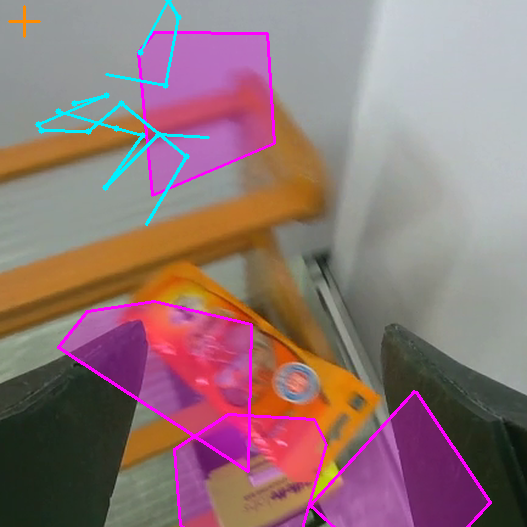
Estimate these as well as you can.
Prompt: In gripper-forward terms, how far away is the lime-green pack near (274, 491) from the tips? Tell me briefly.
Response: 24 millimetres along the approach axis.

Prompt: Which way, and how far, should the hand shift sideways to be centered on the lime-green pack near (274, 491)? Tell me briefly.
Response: Close to 3 millimetres right.

